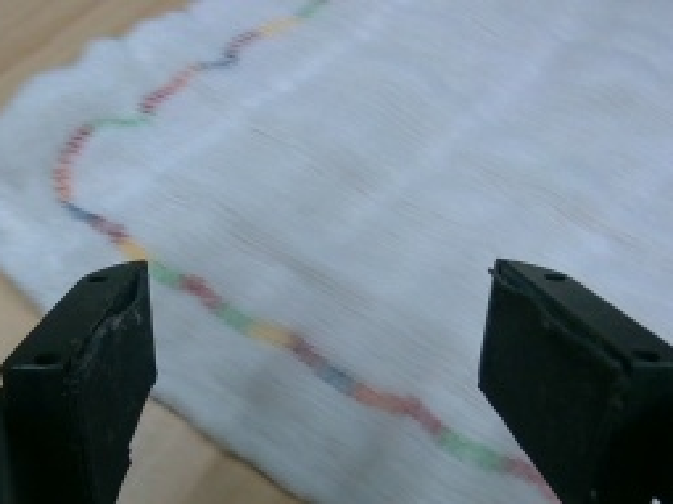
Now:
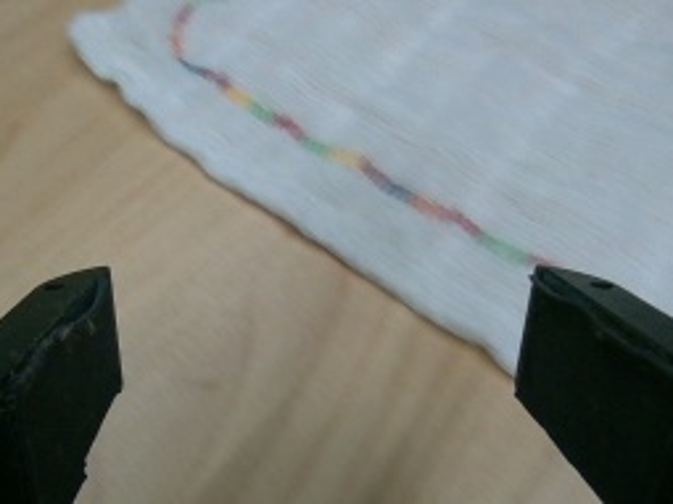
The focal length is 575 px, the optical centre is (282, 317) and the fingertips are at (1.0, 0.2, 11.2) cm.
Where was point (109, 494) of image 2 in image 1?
out of view
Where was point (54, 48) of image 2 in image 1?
out of view
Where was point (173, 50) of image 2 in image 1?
[58, 190]
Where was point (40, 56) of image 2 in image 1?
out of view
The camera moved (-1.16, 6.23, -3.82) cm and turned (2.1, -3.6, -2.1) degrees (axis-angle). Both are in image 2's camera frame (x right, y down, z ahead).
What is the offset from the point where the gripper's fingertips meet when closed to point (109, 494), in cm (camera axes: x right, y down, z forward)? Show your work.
Match in image 1: out of view, so can't triangulate
Estimated depth ≈ 12.9 cm
Right of the camera = (x − centre x) × depth / focal length = (109 − 282) × 12.9 / 575 = -3.9 cm
Down from the camera = (y − centre y) × depth / focal length = (494 − 317) × 12.9 / 575 = 4.0 cm
From the fingertips = (right, down, depth) − fingertips = (-3.9, 4.0, 12.9) − (1.0, 0.2, 11.2) = (-4.9, 3.8, 1.7) cm
If I closed now, would that point be between the fingertips? no
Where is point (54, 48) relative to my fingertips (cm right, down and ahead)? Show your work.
Match in image 1: out of view, so can't triangulate
Estimated depth ≈ 19.8 cm
Right of the camera ≈ -8.0 cm
Down from the camera ≈ -9.3 cm
From the fingertips = (right, down, depth) − fingertips = (-8.0, -9.3, 19.8) − (1.0, 0.2, 11.2) = (-9.0, -9.5, 8.6) cm
If I closed now, would that point be between the fingertips? no
